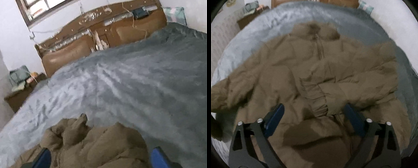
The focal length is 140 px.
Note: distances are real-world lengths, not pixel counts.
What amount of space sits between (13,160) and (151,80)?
804 mm

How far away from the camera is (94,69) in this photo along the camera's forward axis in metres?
1.27

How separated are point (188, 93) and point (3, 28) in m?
2.58

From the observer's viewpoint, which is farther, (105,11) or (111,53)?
(105,11)

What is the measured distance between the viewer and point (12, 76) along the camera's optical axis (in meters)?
2.00

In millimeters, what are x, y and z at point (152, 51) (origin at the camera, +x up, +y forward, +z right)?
(289, 1150, 408)

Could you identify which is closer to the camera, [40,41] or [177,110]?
[177,110]

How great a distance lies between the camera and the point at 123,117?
53.9cm

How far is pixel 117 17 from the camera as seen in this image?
68.38 inches

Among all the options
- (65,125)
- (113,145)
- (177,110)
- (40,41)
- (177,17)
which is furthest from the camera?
(40,41)

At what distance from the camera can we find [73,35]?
1869mm

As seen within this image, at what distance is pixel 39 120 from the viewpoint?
2.714 feet

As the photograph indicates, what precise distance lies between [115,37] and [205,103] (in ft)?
4.85

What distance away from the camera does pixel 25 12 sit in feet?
5.82

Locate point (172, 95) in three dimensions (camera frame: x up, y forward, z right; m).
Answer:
(-0.039, 0.527, 0.273)

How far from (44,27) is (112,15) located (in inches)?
37.68

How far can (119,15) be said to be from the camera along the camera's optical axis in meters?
1.73

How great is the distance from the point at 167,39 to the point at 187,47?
0.35 metres

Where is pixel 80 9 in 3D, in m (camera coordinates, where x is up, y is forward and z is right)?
(1.024, 1.764, -0.298)

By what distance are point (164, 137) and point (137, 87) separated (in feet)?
1.22

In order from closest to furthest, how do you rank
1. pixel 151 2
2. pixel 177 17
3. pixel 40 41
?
pixel 177 17, pixel 151 2, pixel 40 41

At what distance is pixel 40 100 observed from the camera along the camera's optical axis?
1.17 metres
